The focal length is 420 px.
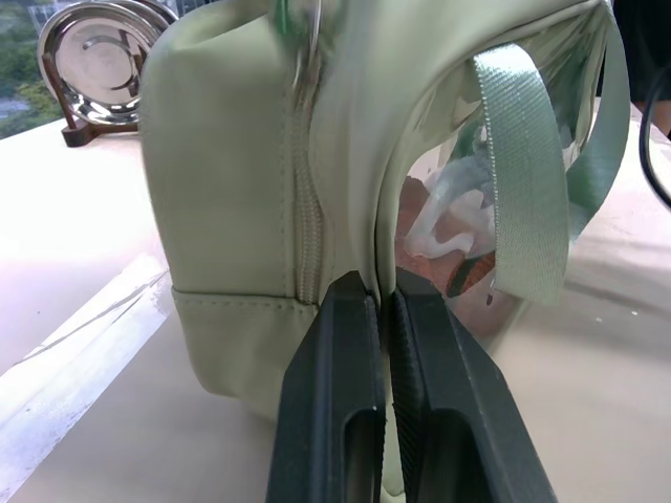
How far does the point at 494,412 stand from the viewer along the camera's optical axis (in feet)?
0.197

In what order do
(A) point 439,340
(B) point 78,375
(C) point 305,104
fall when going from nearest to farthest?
(A) point 439,340
(C) point 305,104
(B) point 78,375

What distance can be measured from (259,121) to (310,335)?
6.2 cm

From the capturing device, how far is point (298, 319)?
5.12 inches

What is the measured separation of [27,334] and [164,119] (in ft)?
0.684

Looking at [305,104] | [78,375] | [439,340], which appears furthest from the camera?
[78,375]

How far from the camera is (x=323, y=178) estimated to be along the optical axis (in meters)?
0.104

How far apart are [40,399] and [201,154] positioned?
0.175m

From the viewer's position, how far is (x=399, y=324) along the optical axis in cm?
7.5

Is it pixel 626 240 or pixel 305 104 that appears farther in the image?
pixel 626 240

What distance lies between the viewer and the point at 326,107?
0.317 ft

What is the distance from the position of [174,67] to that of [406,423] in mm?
101

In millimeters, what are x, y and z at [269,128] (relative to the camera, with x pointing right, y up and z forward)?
(-17, 32, 107)

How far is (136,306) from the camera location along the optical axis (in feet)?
0.859

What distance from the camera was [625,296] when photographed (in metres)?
0.247

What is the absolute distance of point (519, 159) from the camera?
0.092m

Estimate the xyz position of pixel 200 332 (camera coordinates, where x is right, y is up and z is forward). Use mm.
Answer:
(-47, -27, 143)

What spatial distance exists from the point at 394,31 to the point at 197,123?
57 millimetres

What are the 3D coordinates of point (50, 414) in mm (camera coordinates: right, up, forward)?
(-138, -78, 197)

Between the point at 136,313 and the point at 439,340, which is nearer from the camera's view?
the point at 439,340

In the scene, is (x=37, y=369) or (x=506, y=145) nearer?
(x=506, y=145)

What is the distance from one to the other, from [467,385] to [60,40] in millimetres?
586

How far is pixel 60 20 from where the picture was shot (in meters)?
0.444
